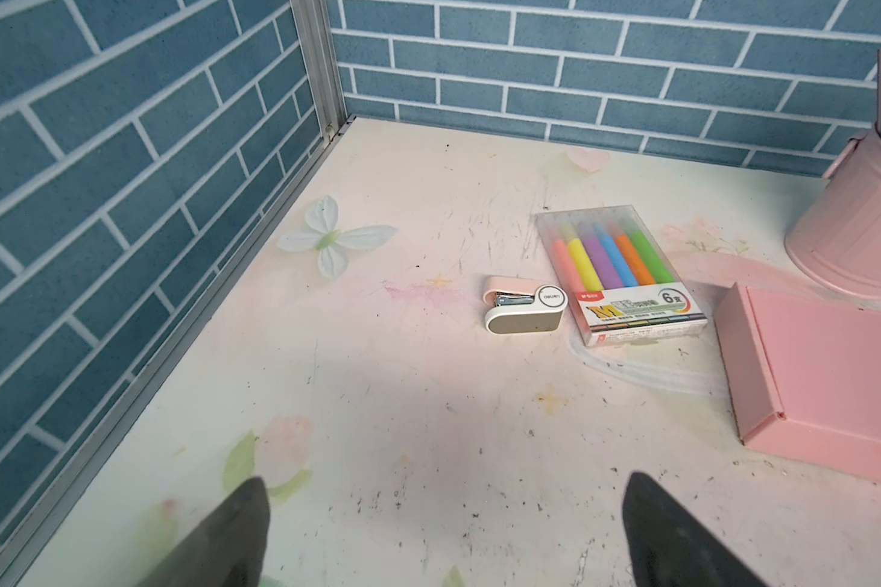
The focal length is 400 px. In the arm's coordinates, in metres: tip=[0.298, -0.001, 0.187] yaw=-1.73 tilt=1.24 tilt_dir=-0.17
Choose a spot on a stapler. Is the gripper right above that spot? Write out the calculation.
Stapler: at (525, 307)
Spot straight below the gripper: below the image
Error right in the image ≈ 0.073 m
Error up in the image ≈ 0.172 m
Image right, in the arm's axes = (cos(yaw), sin(yaw)) = (cos(-1.73), sin(-1.73)) = (-0.159, -0.987)
Image up, in the arm's axes = (-sin(yaw), cos(yaw)) = (0.987, -0.159)
Move = error right × image right + error up × image up = 0.073 × (-0.159, -0.987) + 0.172 × (0.987, -0.159) = (0.158, -0.099) m
New position = tip + move = (0.298, -0.001) + (0.158, -0.099) = (0.456, -0.100) m
Distance to move = √(0.158² + (-0.099)²) = 0.186 m
Lined up (within 0.02 m)? 0.186 ≥ 0.02, so no
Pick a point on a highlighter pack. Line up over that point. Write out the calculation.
Highlighter pack: at (622, 274)
Spot straight below the gripper: below the image
Error right in the image ≈ 0.168 m
Error up in the image ≈ 0.213 m
Image right, in the arm's axes = (cos(yaw), sin(yaw)) = (cos(-1.73), sin(-1.73)) = (-0.159, -0.987)
Image up, in the arm's axes = (-sin(yaw), cos(yaw)) = (0.987, -0.159)
Move = error right × image right + error up × image up = 0.168 × (-0.159, -0.987) + 0.213 × (0.987, -0.159) = (0.184, -0.200) m
New position = tip + move = (0.298, -0.001) + (0.184, -0.200) = (0.482, -0.201) m
Distance to move = √(0.184² + (-0.200)²) = 0.272 m
Lined up before the move (within 0.02 m)? 0.272 ≥ 0.02, so no
